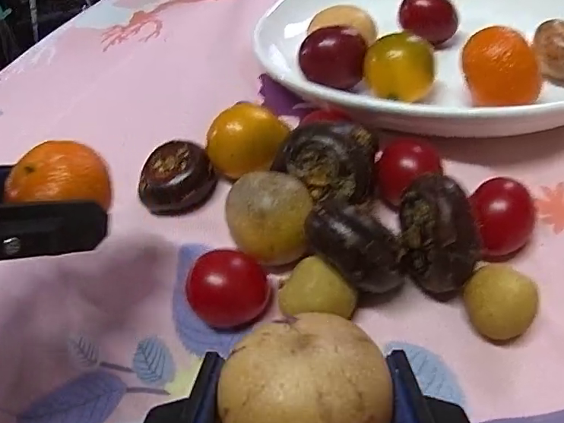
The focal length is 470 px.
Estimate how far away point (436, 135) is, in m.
0.231
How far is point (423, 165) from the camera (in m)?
0.193
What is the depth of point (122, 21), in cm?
45.8
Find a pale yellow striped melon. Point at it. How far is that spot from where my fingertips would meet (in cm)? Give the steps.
Where the fingertips would meet: at (312, 376), depth ~ 12.9 cm
Pale yellow striped melon: at (304, 405), depth ~ 9.2 cm
Forward = object depth - fingertip depth = 9.2 - 12.9 = -3.7 cm
Right of the fingertips ~ -0.2 cm
Down from the fingertips ~ -0.4 cm
Distance = sqrt(forward**2 + right**2 + down**2) = sqrt((-3.7)**2 + (-0.2)**2 + (-0.4)**2) = 3.7 cm
